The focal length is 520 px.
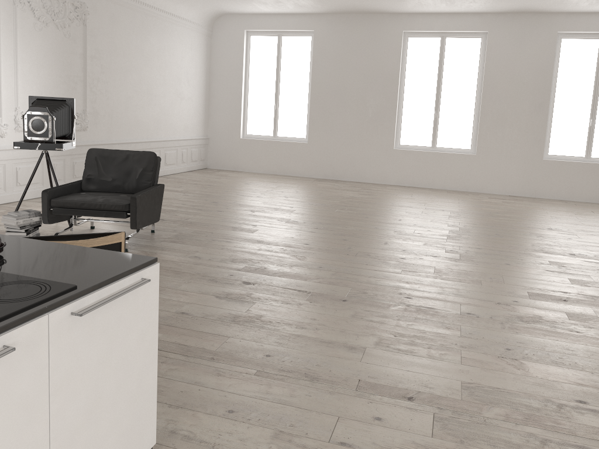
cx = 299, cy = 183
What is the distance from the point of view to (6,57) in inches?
281

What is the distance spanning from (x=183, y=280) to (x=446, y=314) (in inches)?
86.5

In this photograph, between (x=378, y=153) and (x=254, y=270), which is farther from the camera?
(x=378, y=153)

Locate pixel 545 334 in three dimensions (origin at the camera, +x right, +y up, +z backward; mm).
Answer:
(1766, -1089, -3714)

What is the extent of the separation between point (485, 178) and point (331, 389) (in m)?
9.41

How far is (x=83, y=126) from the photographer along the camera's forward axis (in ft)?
28.5

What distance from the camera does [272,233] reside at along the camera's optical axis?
21.0ft

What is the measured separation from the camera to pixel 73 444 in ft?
5.34

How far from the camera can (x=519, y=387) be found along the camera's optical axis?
9.65 feet

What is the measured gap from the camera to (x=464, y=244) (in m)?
6.39

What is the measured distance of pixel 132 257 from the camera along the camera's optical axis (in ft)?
6.56

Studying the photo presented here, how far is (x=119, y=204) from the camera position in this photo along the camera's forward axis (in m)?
5.13

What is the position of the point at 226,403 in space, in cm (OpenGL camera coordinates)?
(-37, -112, -262)

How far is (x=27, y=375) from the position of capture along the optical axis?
55.9 inches

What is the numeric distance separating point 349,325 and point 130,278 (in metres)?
2.18

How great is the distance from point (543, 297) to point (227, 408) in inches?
124

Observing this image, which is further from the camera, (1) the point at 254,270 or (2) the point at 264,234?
(2) the point at 264,234

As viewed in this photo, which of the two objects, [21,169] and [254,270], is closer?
[254,270]

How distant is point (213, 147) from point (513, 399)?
11.0 meters

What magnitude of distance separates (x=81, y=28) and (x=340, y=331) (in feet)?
23.6

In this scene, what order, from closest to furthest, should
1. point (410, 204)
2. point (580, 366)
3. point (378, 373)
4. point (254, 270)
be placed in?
1. point (378, 373)
2. point (580, 366)
3. point (254, 270)
4. point (410, 204)

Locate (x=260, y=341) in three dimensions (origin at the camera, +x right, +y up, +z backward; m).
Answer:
(-0.25, -1.03, -3.35)

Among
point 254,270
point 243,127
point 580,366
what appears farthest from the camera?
point 243,127
